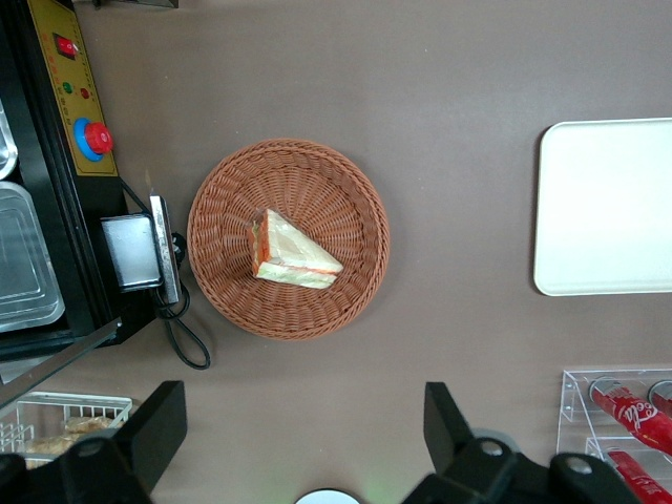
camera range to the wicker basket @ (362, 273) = 0.62 m.
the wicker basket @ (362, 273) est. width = 0.29 m.
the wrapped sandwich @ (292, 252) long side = 0.13 m.
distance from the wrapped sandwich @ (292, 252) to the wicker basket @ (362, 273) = 0.13 m.
